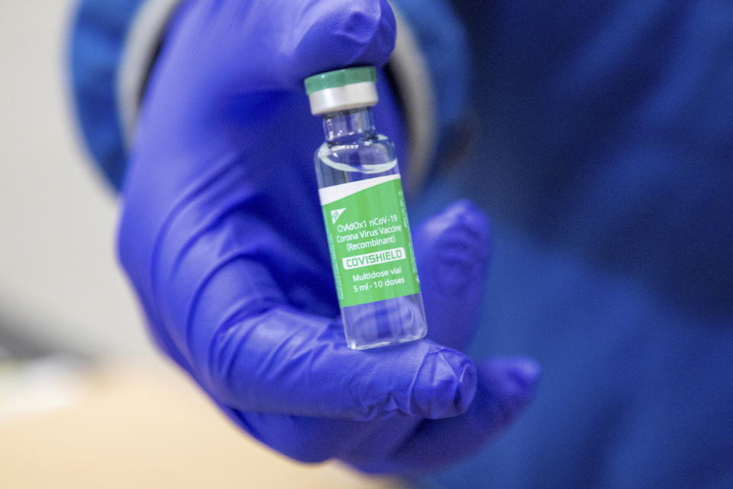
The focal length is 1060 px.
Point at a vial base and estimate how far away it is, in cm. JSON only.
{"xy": [385, 322], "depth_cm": 23.6}
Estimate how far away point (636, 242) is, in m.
0.310
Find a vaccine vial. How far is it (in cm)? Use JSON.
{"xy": [364, 213], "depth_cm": 22.4}
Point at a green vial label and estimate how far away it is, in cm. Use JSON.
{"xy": [369, 241], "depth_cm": 22.5}
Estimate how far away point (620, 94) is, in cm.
30.4
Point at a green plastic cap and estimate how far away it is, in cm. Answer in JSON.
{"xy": [340, 78], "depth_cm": 22.4}
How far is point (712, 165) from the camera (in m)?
0.285
